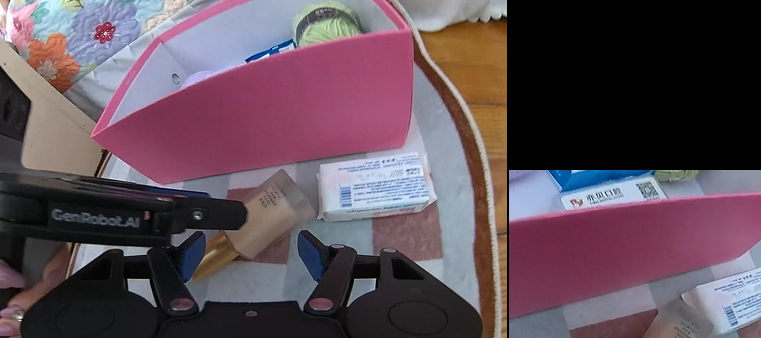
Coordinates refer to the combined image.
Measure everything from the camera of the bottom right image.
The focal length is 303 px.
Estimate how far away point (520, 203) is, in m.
0.21
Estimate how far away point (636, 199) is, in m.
0.20
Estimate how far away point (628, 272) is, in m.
0.18
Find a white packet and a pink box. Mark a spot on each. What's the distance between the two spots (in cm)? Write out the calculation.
White packet: pixel (738, 304), depth ≈ 22.0 cm
Pink box: pixel (561, 255), depth ≈ 12.6 cm
Offset in the image plane ≈ 10.9 cm
Depth offset = 22.0 - 12.6 = 9.4 cm
Total distance = √(offset in the image plane² + depth offset²) = √(10.9² + 9.4²) = 14.4 cm
